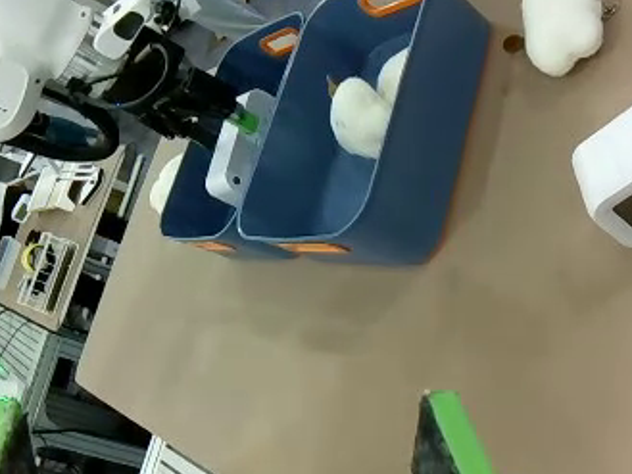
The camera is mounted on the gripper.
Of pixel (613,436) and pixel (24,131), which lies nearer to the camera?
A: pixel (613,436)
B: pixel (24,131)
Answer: A
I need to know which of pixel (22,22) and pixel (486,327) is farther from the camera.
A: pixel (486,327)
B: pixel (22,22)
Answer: B
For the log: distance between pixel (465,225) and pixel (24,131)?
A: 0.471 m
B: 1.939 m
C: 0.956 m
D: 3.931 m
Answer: A
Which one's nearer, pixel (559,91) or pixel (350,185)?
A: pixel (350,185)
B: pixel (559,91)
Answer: B
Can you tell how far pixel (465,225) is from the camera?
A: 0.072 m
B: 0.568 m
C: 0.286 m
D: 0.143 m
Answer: B
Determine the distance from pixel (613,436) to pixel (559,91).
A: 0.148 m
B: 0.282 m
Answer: B
